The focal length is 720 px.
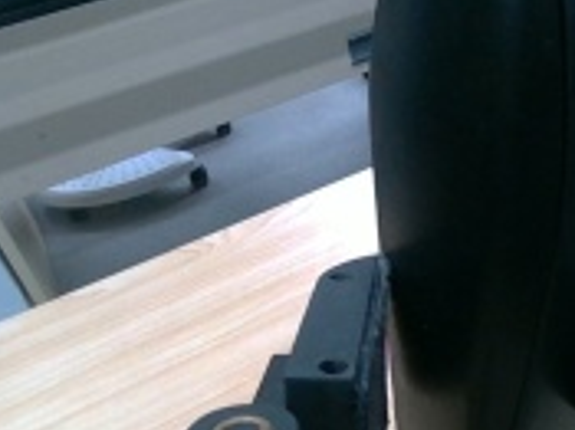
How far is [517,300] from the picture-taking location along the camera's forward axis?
7.9 cm

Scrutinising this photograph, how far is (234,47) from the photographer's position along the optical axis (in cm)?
156.0

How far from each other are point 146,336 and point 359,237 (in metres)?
0.157

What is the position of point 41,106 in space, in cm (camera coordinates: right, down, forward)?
(-43.9, -19.4, 142.6)

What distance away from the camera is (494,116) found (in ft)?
0.253

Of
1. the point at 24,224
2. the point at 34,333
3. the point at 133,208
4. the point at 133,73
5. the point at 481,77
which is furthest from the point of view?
the point at 133,208

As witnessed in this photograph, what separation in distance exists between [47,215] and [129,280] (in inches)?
63.98

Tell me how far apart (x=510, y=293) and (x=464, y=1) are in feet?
0.111

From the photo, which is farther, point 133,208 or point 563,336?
point 133,208

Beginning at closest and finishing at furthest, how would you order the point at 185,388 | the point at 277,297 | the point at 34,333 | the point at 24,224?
the point at 185,388 < the point at 277,297 < the point at 34,333 < the point at 24,224

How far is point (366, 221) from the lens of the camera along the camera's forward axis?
0.521 metres

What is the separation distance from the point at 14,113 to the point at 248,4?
0.493 metres

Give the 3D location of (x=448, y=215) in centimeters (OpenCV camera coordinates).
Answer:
(2.0, 0.0, 8.6)

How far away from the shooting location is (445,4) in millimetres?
84

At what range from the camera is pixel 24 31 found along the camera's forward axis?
1.364 meters

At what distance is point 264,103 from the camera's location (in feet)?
5.401

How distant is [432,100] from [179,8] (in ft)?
4.786

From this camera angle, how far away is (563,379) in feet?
0.271

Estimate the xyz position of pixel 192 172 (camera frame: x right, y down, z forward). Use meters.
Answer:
(-0.245, -0.111, 2.020)

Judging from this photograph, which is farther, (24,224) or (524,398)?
(24,224)

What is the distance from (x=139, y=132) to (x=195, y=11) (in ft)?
0.878

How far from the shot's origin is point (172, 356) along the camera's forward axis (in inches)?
17.52

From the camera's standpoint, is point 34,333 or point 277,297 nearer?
point 277,297
